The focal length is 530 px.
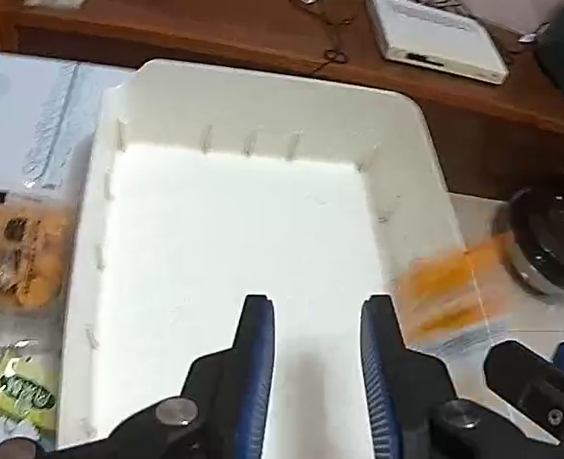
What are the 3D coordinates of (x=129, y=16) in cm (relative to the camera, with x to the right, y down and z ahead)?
(-31.8, -42.8, 99.2)

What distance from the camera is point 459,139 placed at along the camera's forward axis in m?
1.255

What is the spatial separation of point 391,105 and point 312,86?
0.224 ft

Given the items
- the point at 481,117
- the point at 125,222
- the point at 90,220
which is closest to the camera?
the point at 90,220

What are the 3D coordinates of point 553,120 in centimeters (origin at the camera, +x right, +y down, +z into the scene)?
(68.9, -26.7, 119.9)

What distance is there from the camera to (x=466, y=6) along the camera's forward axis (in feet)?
4.413

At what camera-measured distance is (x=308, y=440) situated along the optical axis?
13.11 inches

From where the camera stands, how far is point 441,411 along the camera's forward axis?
7.8 cm

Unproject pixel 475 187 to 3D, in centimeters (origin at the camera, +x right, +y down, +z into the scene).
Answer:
(54.7, -11.3, 142.3)

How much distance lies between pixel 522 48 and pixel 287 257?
4.302 feet

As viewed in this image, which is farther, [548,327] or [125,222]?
[548,327]

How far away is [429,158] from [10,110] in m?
0.356

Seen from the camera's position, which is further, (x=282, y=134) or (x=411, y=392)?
(x=282, y=134)

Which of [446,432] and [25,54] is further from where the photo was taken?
[25,54]

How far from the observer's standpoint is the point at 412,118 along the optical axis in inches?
16.04

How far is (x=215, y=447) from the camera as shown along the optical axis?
76 millimetres

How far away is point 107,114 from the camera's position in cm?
34.8

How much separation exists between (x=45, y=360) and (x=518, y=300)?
1277 millimetres

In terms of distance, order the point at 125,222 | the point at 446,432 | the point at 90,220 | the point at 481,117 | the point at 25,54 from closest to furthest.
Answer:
1. the point at 446,432
2. the point at 90,220
3. the point at 125,222
4. the point at 25,54
5. the point at 481,117

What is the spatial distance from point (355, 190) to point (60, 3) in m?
0.850

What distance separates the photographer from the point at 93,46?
1003 mm

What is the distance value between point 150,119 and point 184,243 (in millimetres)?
105

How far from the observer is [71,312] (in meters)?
0.252
